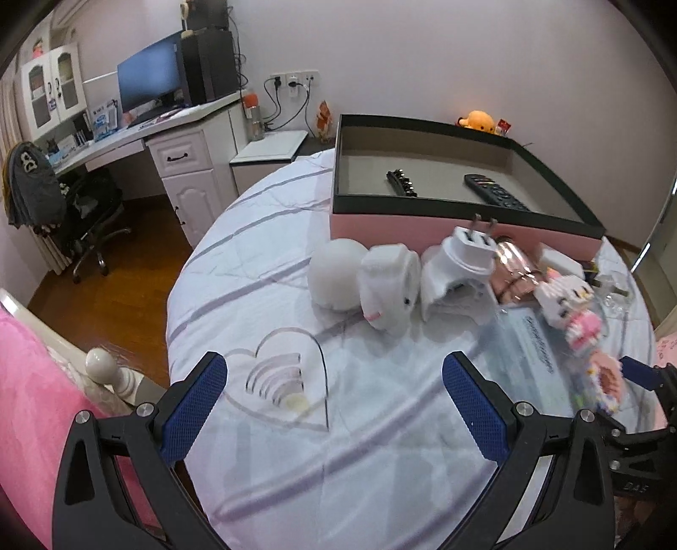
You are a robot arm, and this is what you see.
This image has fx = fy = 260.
Any idea how far point 210,270 is from point 205,243 in cm?
4.4 cm
Could you check if point 205,243 is closer to the camera than 10 cm? Write 1 for yes and 0 for no.
0
Work out how far point 240,251 is from the camera's viewpoint. Give it in cm.
20.7 cm
How far back from the lens is point 210,270 in cm?
19.4 cm
